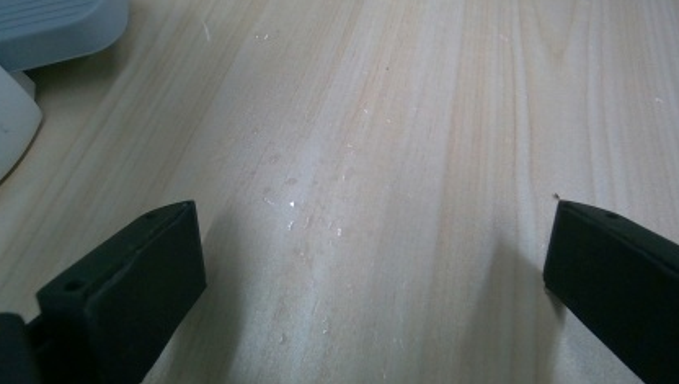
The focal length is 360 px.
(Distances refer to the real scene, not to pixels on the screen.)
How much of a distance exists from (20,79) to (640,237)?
164 millimetres

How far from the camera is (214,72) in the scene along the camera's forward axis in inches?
5.13

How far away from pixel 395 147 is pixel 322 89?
35 mm

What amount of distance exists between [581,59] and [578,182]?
0.056 meters

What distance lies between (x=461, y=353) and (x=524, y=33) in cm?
12.5

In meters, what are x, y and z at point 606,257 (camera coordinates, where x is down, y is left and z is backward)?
(0.012, -0.049, -0.065)

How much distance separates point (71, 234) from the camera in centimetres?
10.2

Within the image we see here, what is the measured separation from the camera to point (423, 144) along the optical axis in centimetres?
11.7

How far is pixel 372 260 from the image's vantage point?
10.0cm

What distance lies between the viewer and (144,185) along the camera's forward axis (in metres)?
0.109

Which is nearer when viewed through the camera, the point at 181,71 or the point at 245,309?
the point at 245,309

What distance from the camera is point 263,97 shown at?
12.5 cm

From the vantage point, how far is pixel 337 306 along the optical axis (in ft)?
0.308

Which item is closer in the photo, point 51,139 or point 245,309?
point 245,309

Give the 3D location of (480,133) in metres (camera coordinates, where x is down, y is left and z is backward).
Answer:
(-0.020, -0.048, -0.119)

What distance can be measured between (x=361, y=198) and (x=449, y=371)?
5.2 centimetres

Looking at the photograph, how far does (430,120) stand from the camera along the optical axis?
0.399ft

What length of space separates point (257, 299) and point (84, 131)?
84mm

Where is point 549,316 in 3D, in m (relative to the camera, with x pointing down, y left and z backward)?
(0.033, -0.055, -0.093)

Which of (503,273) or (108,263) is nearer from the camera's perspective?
(108,263)

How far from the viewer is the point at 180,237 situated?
75mm

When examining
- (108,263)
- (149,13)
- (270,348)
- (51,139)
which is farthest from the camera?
(149,13)

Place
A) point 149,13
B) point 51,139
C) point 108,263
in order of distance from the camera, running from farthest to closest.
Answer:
point 149,13 → point 51,139 → point 108,263
